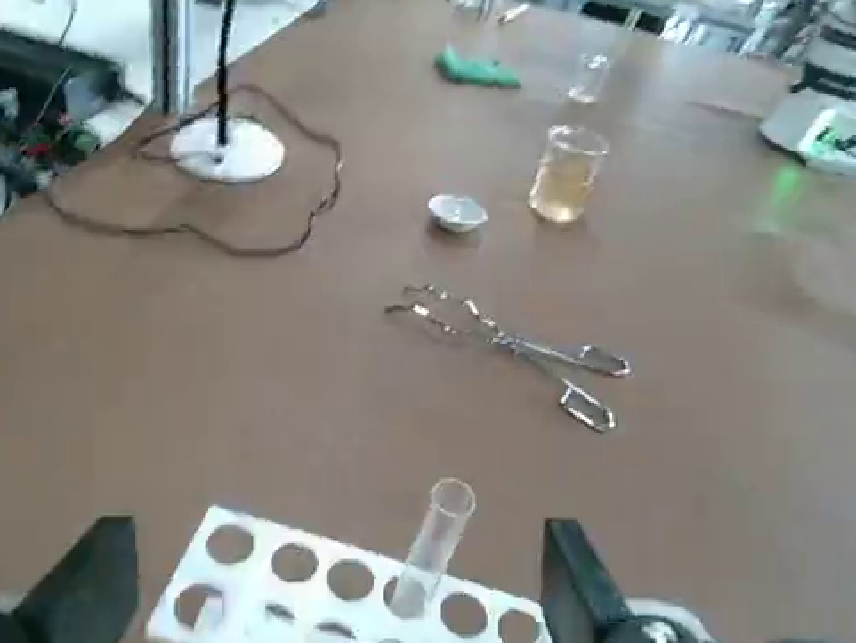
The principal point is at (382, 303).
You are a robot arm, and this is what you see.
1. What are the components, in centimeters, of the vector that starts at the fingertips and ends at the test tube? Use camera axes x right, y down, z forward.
[3.9, 3.3, 14.3]
